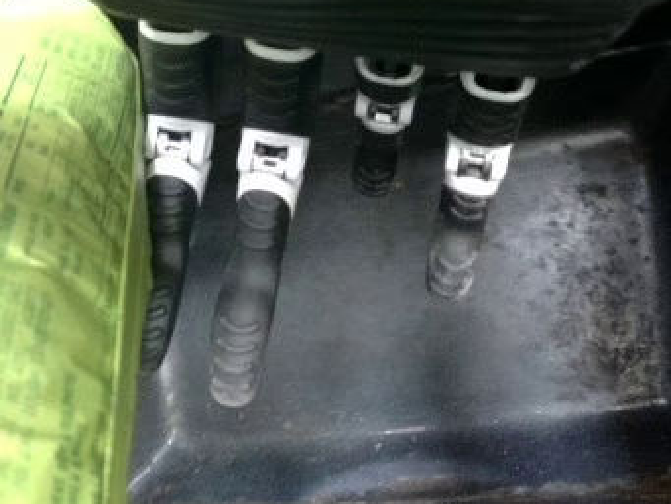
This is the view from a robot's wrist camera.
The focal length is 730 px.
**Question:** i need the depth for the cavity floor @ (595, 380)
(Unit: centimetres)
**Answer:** 31.3 cm

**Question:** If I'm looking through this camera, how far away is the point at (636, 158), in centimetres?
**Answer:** 31.1 cm

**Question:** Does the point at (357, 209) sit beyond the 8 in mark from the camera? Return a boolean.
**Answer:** True

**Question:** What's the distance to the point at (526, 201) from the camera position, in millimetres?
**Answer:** 325 mm

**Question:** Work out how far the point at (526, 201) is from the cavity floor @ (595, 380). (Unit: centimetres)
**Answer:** 8.6 cm

